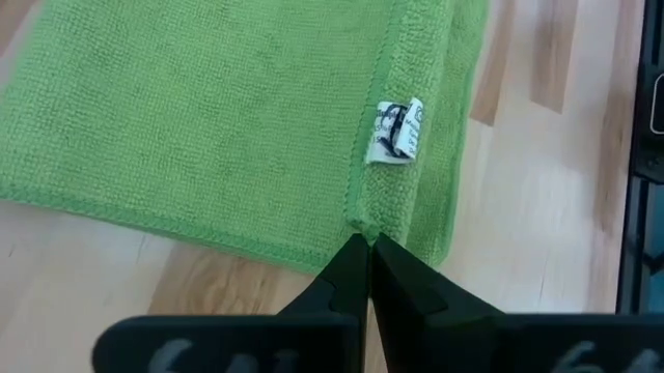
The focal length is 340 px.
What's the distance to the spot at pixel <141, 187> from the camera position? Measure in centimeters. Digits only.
12.8

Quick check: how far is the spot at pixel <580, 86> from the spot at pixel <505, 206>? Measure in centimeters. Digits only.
10.5

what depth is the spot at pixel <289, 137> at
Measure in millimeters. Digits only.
145

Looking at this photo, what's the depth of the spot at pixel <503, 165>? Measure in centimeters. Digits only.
18.9

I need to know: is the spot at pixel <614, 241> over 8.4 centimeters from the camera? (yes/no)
yes

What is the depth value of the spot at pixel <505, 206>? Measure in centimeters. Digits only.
18.5

